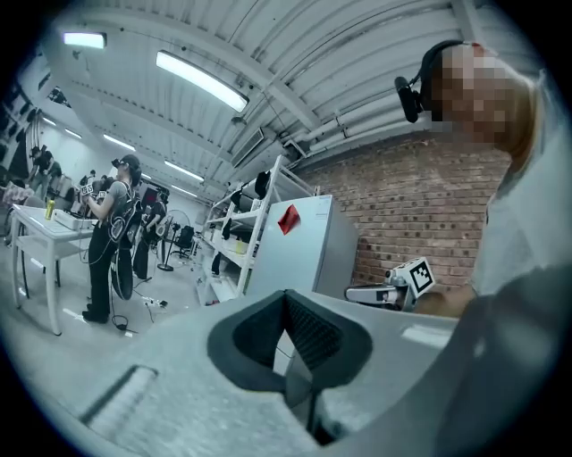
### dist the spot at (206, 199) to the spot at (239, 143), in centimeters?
Estimated: 291 cm.

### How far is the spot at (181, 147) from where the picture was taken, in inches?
Approximately 100 in.

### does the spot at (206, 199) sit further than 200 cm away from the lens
Yes

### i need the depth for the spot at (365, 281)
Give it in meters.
Roughly 0.90 m.

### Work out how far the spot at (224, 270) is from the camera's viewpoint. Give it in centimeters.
Somewhere near 197 cm.

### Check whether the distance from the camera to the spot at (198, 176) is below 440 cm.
Yes

